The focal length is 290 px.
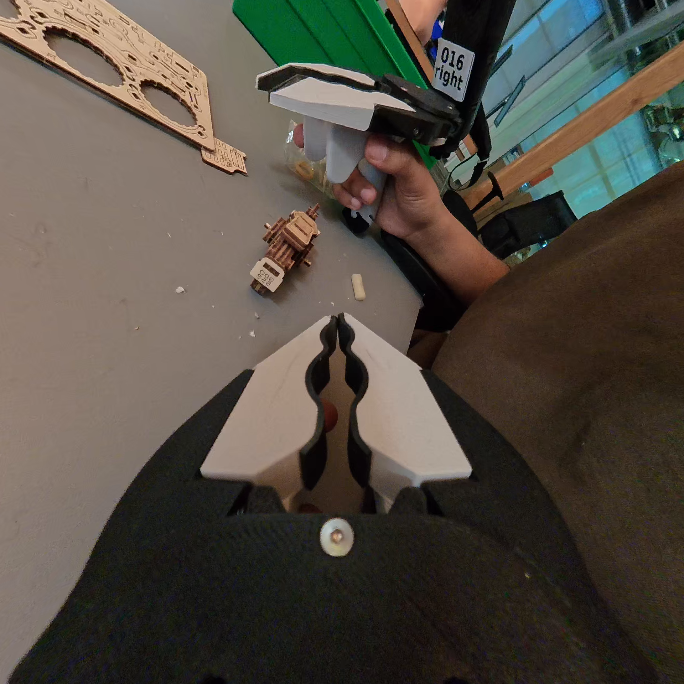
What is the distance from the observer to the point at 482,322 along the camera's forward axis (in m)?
0.267

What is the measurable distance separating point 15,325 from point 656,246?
35.1 cm

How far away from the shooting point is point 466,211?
164.2cm

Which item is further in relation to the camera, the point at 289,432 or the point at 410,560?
the point at 289,432

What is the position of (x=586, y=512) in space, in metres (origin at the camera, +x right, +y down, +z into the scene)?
(0.118, 0.082, 0.139)

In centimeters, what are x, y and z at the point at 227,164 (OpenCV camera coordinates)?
(-8.4, -13.0, 21.1)

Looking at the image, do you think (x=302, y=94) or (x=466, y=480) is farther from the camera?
(x=302, y=94)

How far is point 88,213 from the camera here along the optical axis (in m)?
0.134

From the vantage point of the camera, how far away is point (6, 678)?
7.7 cm

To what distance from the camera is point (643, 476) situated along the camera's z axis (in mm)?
133

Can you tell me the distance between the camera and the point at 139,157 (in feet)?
0.539

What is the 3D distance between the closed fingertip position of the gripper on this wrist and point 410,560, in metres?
0.117

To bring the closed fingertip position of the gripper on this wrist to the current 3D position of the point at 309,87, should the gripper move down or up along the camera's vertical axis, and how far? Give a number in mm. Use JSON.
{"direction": "up", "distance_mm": 139}

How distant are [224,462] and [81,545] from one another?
76 mm

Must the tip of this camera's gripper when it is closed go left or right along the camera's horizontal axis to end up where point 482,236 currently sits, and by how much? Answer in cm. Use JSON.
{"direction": "right", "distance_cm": 100.9}

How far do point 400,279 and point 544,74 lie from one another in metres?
6.309

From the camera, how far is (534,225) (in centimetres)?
195.6

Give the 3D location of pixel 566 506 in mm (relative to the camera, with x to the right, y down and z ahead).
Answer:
(114, 84, 146)

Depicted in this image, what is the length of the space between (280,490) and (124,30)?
296 millimetres

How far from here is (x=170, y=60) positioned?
0.682 ft

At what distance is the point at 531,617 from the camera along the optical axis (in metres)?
0.042

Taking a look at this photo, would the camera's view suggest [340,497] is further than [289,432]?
Yes

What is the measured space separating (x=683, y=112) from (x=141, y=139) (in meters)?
6.281

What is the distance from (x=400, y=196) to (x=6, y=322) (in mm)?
283

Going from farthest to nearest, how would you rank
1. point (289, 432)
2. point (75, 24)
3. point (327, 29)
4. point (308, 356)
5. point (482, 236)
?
point (482, 236), point (327, 29), point (75, 24), point (308, 356), point (289, 432)

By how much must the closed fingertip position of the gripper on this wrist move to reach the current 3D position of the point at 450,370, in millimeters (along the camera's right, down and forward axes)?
(94, 39, 96)

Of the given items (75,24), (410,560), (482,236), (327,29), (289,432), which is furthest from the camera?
(482,236)
